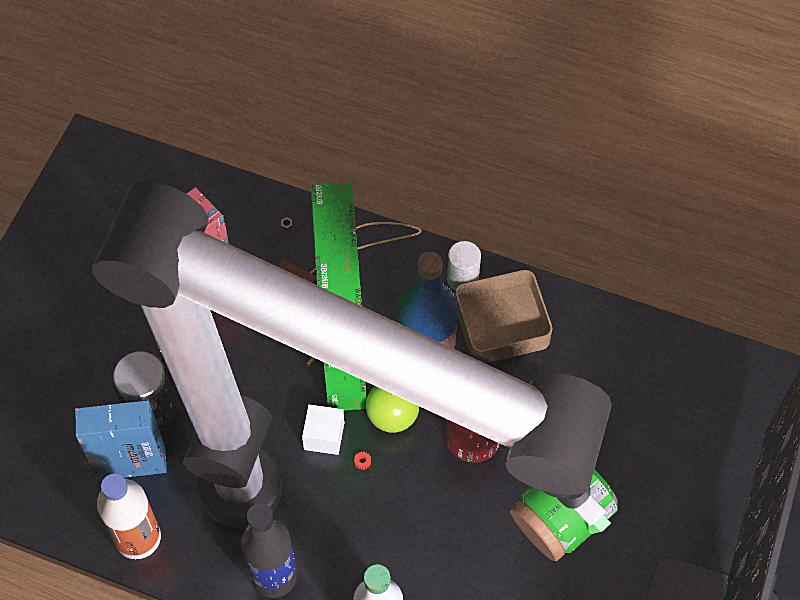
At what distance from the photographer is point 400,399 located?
2.03 metres

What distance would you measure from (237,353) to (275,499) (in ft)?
0.78

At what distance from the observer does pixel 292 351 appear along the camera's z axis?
213.6 centimetres

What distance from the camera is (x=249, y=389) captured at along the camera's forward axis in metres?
2.11

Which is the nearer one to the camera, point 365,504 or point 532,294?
point 365,504

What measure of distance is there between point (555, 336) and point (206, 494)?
1.757 feet

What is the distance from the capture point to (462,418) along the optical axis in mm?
1478

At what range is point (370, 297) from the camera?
217.6 centimetres

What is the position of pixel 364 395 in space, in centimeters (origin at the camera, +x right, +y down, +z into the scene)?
(-4.8, 12.9, 205.4)

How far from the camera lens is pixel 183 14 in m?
3.43

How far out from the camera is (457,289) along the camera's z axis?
7.008 ft

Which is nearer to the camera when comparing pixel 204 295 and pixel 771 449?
pixel 204 295

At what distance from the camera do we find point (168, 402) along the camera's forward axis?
6.643ft

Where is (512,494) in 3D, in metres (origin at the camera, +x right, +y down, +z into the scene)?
(0.150, 0.260, 2.038)

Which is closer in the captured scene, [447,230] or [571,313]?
[571,313]

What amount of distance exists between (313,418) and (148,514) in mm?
260

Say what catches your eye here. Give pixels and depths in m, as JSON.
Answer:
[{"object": "cylinder", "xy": [463, 264], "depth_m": 2.119}, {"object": "bottle", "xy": [128, 517], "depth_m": 1.873}]

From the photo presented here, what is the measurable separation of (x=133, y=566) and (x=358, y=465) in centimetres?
32.3
